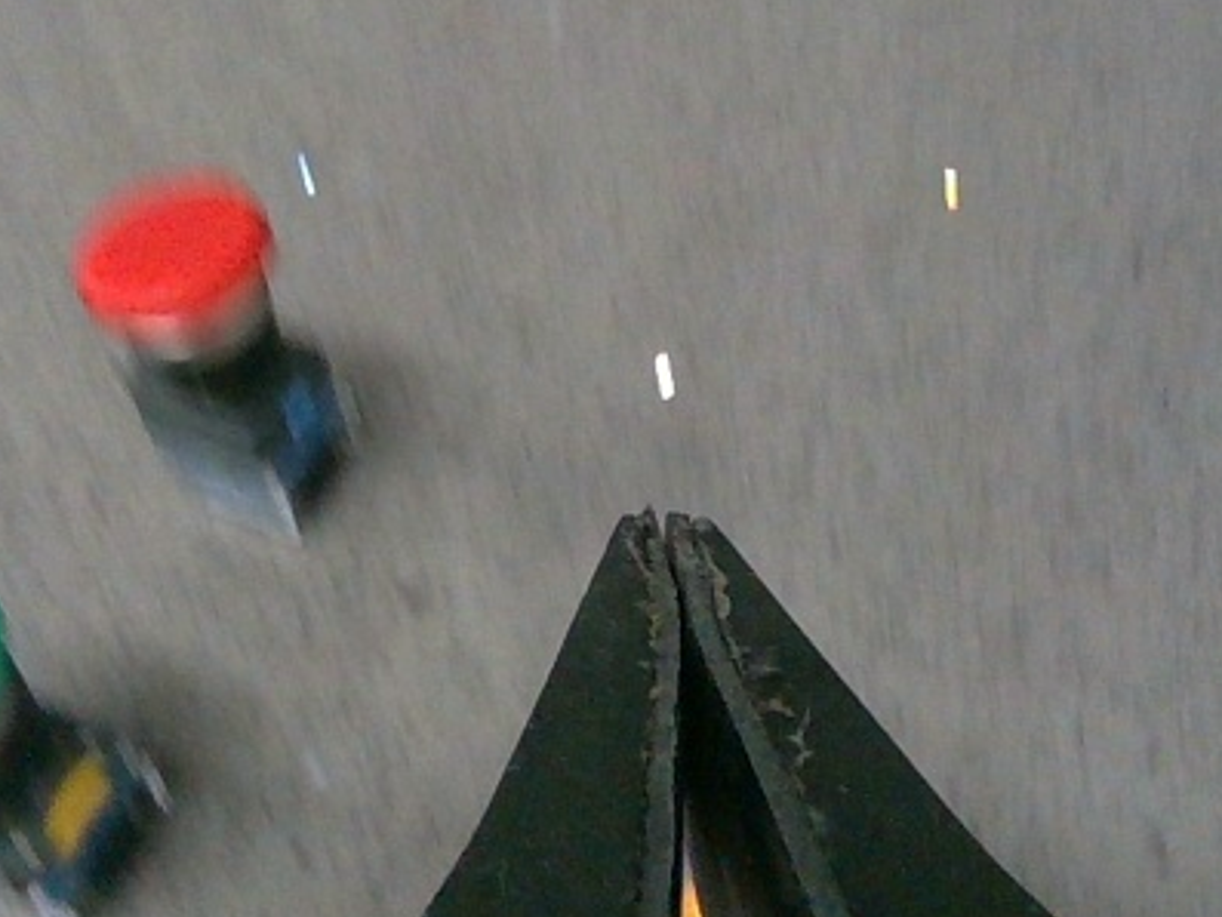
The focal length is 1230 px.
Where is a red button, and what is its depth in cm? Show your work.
Location: (173, 247)
Opposite edges: (78, 250), (272, 250)
Size in the image = 272 - 78 = 194 px
Real size ≈ 3.7 cm
Distance from the camera = focal length · real size / size in the image = 1230 · 3.7 / 194 = 23.5 cm
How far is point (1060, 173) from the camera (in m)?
0.329
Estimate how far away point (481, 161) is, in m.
0.358
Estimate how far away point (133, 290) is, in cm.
21.9
